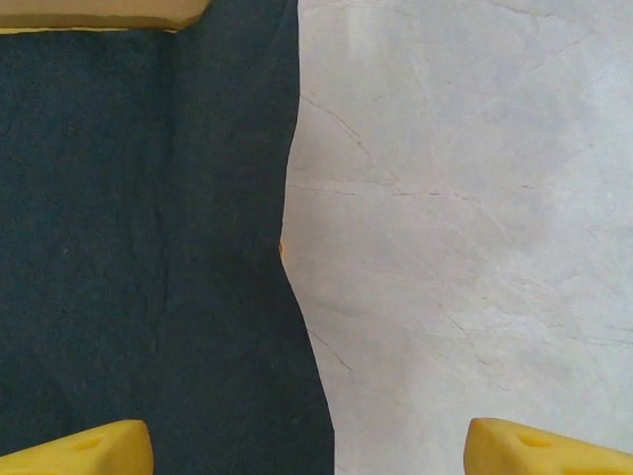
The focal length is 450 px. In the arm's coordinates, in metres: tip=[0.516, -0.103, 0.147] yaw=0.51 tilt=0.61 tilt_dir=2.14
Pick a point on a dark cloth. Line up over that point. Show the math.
Dark cloth: pixel (118, 289)
Where the gripper would land: (312, 413)
Gap right in the image ~ -0.079 m
Gap up in the image ~ 0.043 m
Image right, in the arm's axes = (cos(yaw), sin(yaw)) = (cos(0.51), sin(0.51)) = (0.873, 0.488)
Image up, in the arm's axes = (-sin(yaw), cos(yaw)) = (-0.488, 0.873)
Move = gap right * image right + gap up * image up = -0.079 * (0.873, 0.488) + 0.043 * (-0.488, 0.873) = (-0.090, -0.001) m
New position = tip + move = (0.516, -0.103) + (-0.090, -0.001) = (0.426, -0.104) m
Distance to move = sqrt((-0.090)**2 + (-0.001)**2) = 0.090 m
Lined up to begin with (within 0.02 m)? 0.090 >= 0.02, so no
